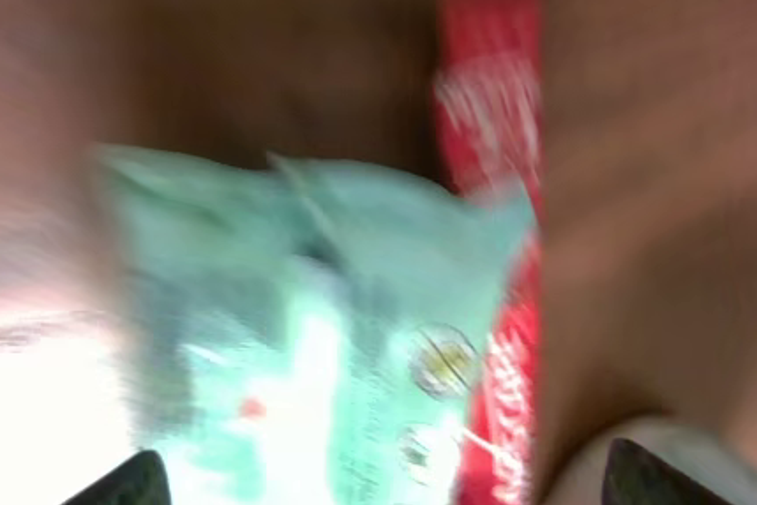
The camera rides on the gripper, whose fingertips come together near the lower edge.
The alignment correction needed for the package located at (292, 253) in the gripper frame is 0.018 metres left and 0.027 metres up.
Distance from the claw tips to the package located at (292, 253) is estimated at 0.054 metres.
